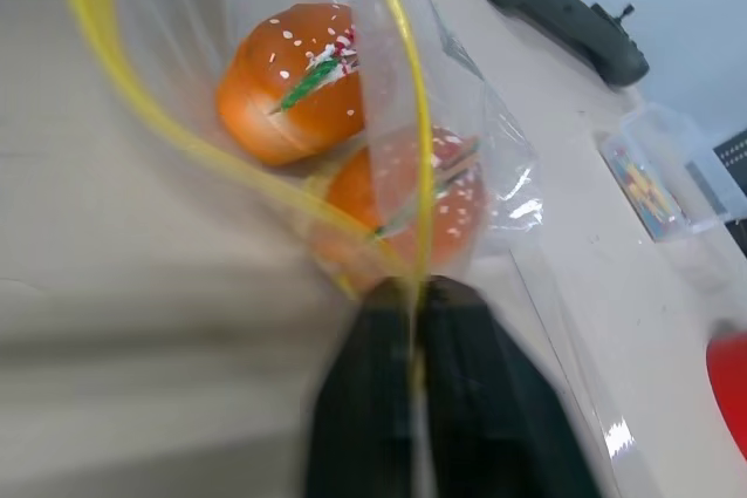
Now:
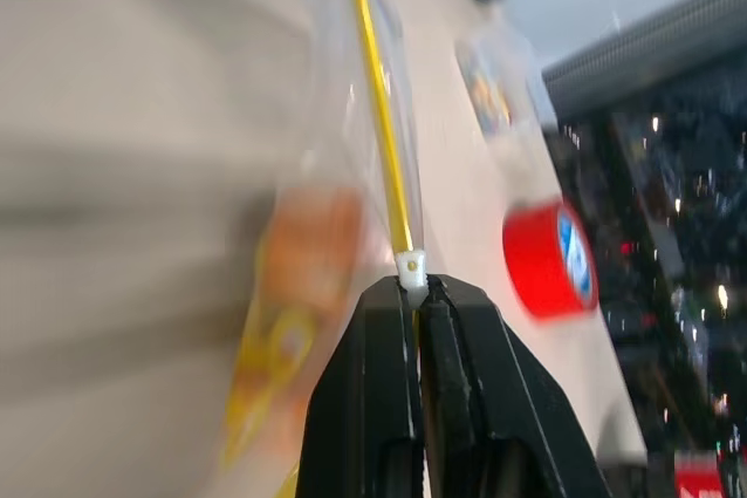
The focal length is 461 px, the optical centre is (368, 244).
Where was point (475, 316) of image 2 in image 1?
on the gripper
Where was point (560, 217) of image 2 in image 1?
out of view
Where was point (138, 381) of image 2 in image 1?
out of view
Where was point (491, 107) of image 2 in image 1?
[657, 205]
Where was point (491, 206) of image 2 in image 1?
[685, 339]
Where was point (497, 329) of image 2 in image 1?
on the gripper
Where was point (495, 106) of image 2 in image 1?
[663, 203]
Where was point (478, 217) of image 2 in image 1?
[670, 357]
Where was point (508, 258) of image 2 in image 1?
[731, 417]
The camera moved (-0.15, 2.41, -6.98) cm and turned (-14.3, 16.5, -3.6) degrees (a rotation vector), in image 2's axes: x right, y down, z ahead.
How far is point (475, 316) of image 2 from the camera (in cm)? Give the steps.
Match in image 1: it moves with the camera, so can't triangulate
Estimated depth ≈ 7.4 cm
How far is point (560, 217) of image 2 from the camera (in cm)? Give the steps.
Match in image 1: out of view, so can't triangulate
Estimated depth ≈ 40.1 cm
